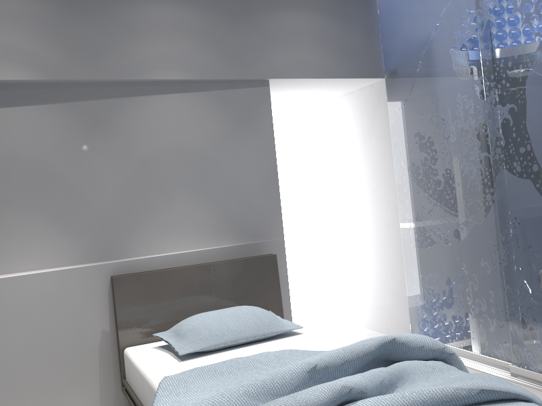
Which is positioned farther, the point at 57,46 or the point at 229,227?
the point at 229,227

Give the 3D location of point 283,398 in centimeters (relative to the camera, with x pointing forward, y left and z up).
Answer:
(182, -4, -59)

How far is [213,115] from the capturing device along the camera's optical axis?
394cm

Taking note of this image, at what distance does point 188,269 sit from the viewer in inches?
143

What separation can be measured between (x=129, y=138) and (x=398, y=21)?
81.3 inches

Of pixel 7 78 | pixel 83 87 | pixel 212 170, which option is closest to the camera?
pixel 7 78

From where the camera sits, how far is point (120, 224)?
3686mm

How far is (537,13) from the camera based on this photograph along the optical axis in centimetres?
308

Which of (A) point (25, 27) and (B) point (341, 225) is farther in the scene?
(B) point (341, 225)

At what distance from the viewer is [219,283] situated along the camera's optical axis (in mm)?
3687

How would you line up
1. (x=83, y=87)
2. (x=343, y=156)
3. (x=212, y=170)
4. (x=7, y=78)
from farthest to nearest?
1. (x=343, y=156)
2. (x=212, y=170)
3. (x=83, y=87)
4. (x=7, y=78)

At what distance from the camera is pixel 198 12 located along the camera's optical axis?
387 cm

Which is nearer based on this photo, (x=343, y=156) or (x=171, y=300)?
(x=171, y=300)

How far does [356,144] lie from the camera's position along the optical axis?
16.2 ft

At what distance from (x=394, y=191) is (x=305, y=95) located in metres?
1.10

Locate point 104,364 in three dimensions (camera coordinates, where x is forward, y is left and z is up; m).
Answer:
(3.49, 0.96, -0.93)

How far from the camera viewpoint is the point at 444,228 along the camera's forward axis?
3987 mm

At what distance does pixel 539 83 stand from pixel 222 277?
2116 mm

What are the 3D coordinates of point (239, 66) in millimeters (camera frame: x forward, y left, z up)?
(3977, 212, 914)

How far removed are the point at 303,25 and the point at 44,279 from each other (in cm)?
240

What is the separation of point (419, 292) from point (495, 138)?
1360mm

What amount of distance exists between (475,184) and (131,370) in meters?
2.29

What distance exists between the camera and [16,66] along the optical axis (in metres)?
3.40
